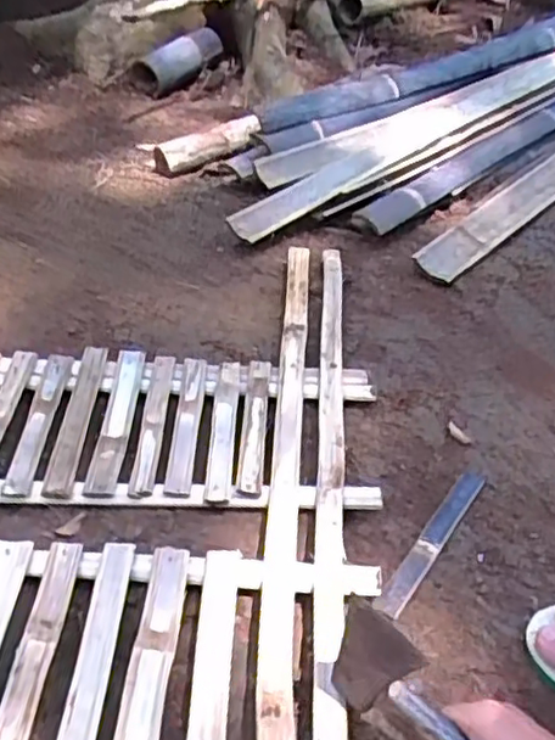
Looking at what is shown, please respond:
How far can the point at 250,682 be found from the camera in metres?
0.65

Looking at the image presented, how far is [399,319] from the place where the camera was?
1.03m

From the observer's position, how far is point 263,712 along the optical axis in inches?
23.03

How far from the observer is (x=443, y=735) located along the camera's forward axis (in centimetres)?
53.7

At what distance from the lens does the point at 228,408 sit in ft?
2.81

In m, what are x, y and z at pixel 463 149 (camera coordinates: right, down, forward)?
(0.312, -0.370, 1.298)

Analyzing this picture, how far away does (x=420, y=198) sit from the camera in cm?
118.1

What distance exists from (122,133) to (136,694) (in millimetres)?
1207

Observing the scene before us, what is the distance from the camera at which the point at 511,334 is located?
40.55 inches

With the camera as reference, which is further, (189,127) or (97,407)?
(189,127)

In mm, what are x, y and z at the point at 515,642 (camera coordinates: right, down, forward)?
(215, 245, 683)

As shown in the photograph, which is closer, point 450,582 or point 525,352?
point 450,582

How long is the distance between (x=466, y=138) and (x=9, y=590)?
3.394 feet

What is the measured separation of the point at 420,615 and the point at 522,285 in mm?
569

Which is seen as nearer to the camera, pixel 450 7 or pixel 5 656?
pixel 5 656

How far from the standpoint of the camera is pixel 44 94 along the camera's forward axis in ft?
5.70

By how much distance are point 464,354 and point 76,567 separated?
0.55m

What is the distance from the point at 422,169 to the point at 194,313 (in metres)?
0.47

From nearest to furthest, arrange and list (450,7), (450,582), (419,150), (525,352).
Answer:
1. (450,582)
2. (525,352)
3. (419,150)
4. (450,7)

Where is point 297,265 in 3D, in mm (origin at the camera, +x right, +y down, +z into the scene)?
(28, -144, 1073)

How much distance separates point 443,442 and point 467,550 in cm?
14.8

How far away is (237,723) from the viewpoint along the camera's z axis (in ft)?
2.02

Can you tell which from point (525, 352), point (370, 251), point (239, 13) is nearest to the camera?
point (525, 352)
